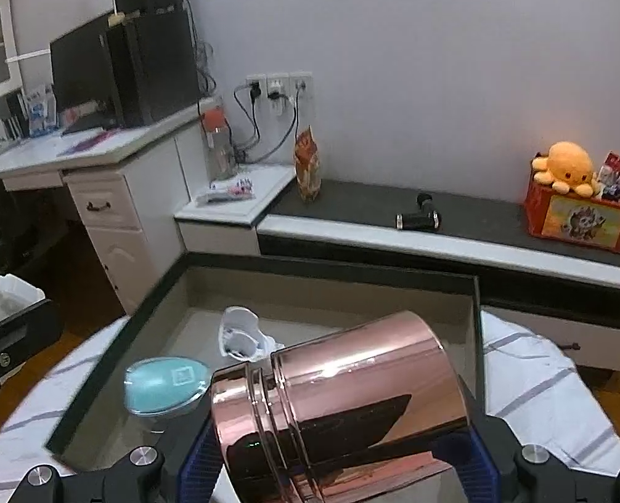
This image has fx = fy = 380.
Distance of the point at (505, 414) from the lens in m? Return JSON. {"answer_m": 0.239}
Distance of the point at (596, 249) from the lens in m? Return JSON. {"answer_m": 0.895}
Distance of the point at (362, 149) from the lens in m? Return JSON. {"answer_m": 1.256}
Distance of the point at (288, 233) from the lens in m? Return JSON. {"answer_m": 1.082}
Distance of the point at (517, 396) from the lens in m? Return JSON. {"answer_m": 0.250}
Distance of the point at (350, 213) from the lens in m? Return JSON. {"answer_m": 1.138}
